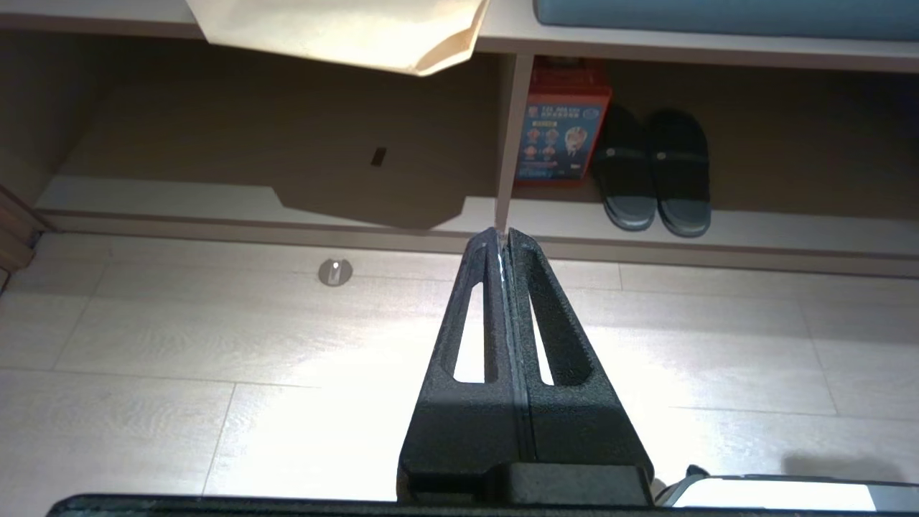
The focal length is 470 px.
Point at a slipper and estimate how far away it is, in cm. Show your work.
Position in the image: (620, 167)
Edge pixels: (590, 173), (649, 164)
Span in the image = sqrt((649 - 590)^2 + (173 - 164)^2) = 60 px
Physical span: about 10.0 cm
Depth = focal length * physical span / span in the image = 470 * 10.0 / 60 = 78.3 cm
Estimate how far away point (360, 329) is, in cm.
76.4
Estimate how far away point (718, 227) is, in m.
0.788
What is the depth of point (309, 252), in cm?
83.3
